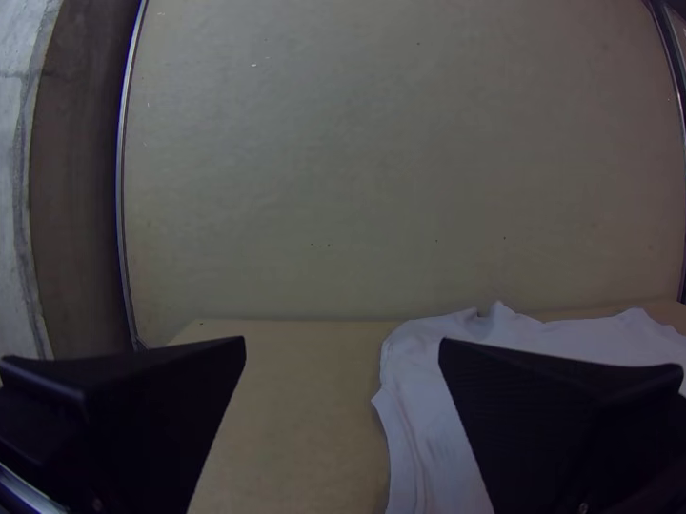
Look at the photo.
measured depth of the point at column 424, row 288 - 23.0 inches
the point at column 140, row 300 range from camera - 22.7 inches
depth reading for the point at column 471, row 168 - 21.5 inches
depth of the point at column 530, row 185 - 21.8 inches
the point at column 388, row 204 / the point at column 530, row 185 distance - 11.3 inches
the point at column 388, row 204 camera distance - 21.9 inches
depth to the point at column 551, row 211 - 22.2 inches
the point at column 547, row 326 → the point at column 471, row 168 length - 12.2 inches
